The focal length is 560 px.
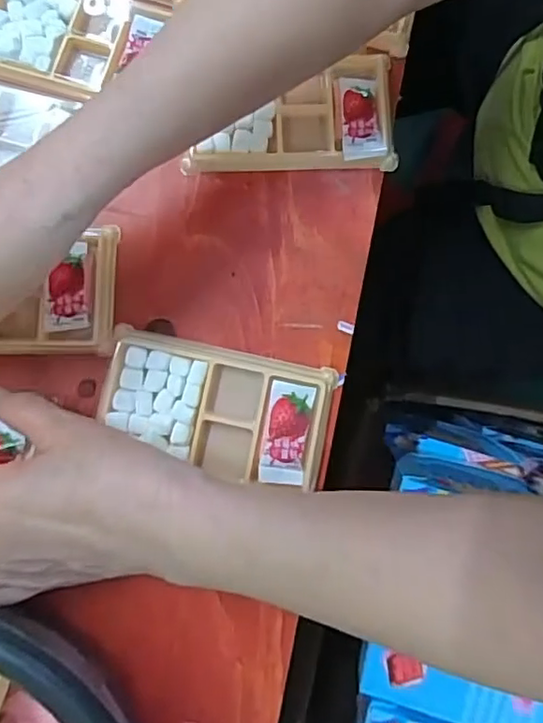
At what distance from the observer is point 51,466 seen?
295 mm

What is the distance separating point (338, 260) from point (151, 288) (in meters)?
0.12

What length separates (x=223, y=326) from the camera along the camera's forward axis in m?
0.36

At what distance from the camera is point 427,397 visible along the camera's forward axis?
0.69 m

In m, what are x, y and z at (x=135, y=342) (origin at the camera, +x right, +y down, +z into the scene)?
(-0.082, -0.023, 0.347)

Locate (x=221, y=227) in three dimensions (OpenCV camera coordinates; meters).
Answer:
(-0.032, -0.096, 0.351)

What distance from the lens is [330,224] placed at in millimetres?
349

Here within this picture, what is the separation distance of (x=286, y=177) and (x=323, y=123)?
4.3 centimetres

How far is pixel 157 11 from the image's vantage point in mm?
329

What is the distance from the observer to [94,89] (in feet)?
1.09

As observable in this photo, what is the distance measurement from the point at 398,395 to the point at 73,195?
0.53 m

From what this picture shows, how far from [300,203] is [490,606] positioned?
0.23 m

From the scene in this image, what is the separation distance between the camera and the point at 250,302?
1.168ft

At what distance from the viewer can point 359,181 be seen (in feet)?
1.16

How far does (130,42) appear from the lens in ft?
1.07

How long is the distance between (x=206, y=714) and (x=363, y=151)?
1.108ft

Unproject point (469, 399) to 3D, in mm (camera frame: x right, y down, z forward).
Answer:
(229, 19, 693)
